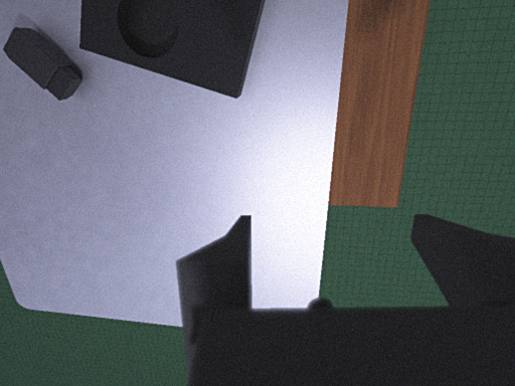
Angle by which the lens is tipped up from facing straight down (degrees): 26 deg
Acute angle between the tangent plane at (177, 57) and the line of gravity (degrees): 90 deg
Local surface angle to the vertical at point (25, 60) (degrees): 90 deg
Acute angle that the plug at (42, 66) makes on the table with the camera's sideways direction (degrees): 45 deg
